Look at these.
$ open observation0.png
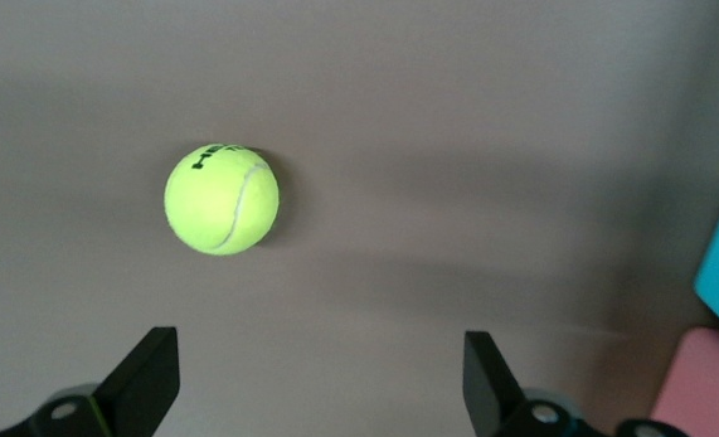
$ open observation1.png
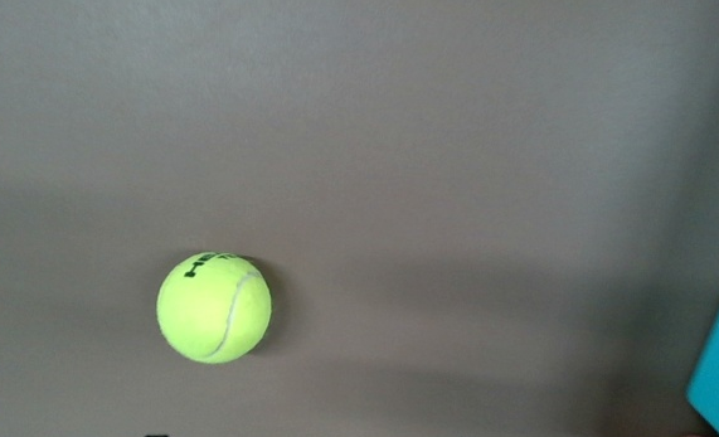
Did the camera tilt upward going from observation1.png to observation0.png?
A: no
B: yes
A

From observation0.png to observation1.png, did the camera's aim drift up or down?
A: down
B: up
B

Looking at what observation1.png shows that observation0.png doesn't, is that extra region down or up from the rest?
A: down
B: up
B

